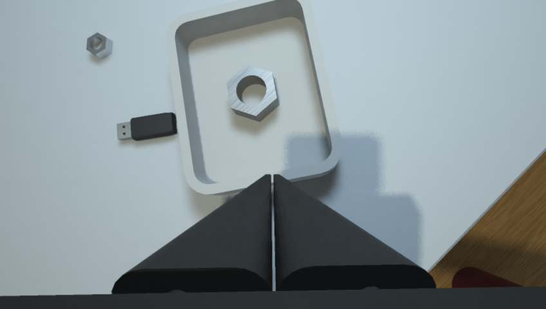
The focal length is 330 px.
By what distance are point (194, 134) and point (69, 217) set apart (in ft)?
0.383

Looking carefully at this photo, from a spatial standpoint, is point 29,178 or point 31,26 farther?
point 31,26

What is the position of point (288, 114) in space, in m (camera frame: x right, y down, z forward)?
(0.011, -0.029, 0.233)

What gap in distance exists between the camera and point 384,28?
237 millimetres

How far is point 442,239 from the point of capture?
0.693ft

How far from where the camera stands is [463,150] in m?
0.218

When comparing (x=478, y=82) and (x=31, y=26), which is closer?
(x=478, y=82)

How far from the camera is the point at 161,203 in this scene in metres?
0.238

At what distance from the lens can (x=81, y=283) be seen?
9.30 inches

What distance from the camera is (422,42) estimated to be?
232mm

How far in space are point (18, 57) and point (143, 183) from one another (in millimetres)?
156

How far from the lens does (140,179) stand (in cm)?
24.2

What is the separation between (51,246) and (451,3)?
341mm

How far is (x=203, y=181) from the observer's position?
0.710ft

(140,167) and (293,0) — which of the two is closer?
(293,0)

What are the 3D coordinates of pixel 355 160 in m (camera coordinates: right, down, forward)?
(0.057, 0.004, 0.225)

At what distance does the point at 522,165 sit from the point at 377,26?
13.4 centimetres
